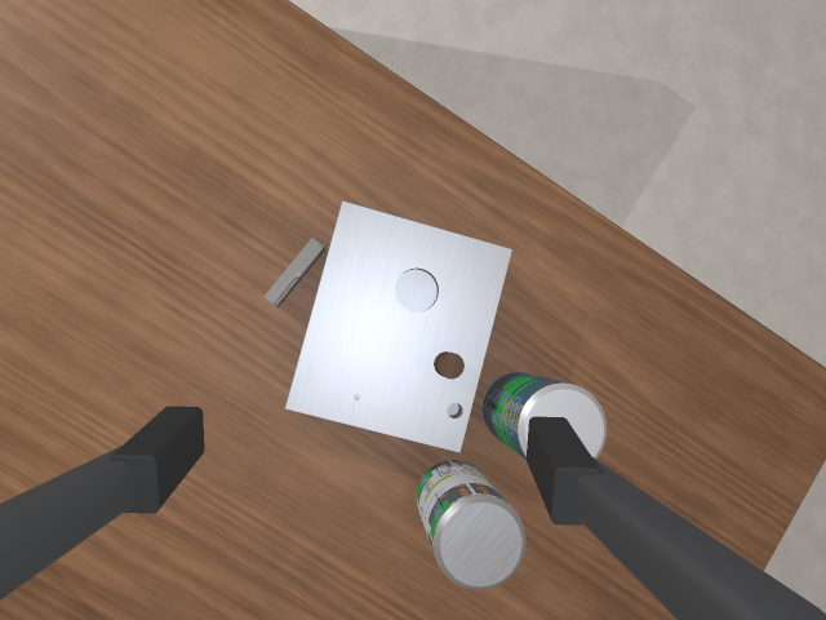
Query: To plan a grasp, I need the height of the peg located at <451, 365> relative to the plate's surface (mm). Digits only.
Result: 26
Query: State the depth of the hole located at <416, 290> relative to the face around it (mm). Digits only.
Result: 10
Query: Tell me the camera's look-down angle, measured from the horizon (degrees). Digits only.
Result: 84
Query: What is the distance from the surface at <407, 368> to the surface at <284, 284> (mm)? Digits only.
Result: 128
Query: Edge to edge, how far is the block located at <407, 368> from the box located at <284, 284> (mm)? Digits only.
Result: 6
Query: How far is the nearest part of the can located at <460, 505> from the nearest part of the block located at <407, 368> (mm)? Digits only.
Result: 15
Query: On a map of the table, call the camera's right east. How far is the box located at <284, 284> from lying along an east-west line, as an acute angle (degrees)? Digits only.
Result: 52
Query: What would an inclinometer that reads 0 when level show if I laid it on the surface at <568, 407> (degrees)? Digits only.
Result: 0
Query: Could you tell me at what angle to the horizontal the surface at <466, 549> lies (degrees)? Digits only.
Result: 0
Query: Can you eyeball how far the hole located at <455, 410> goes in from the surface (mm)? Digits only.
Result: 19
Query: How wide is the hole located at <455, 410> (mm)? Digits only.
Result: 13
